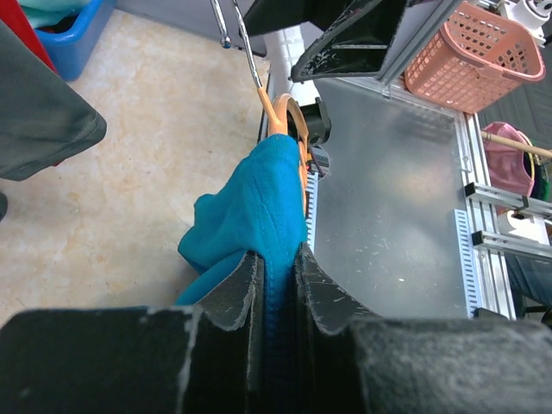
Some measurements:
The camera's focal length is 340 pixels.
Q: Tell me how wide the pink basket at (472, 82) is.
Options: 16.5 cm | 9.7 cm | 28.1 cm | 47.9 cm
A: 28.1 cm
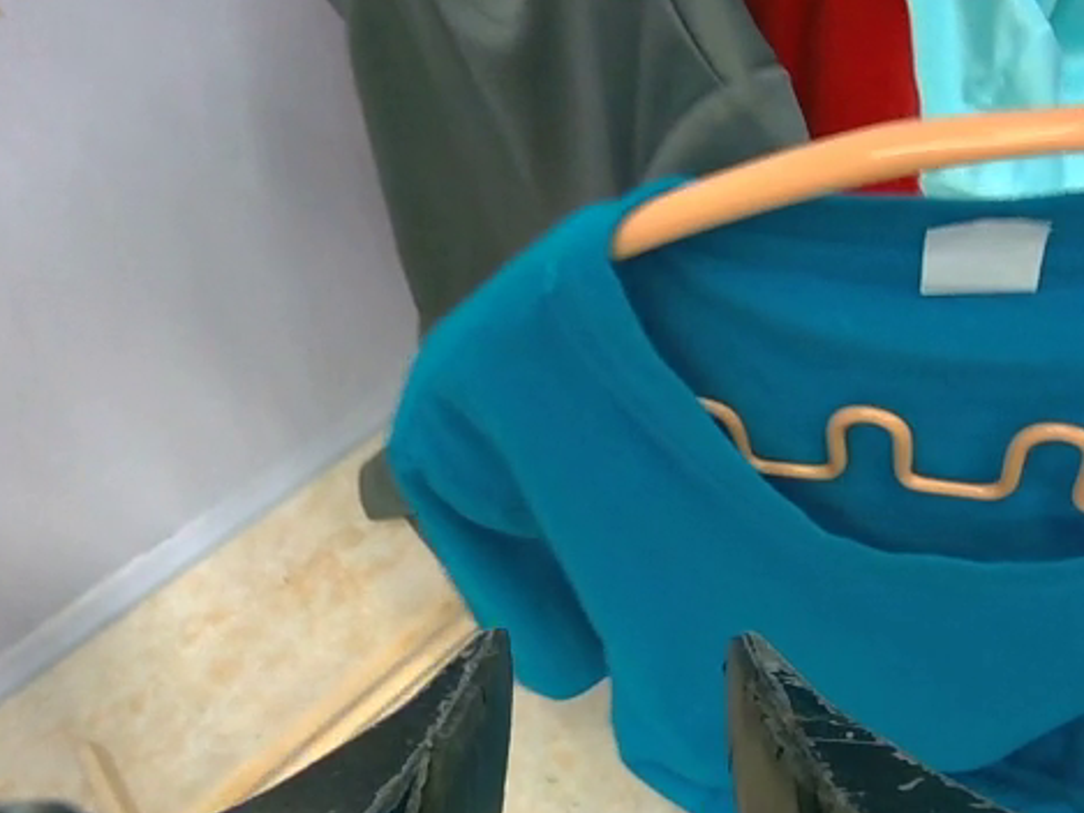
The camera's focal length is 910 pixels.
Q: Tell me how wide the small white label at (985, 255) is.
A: 1.6 cm
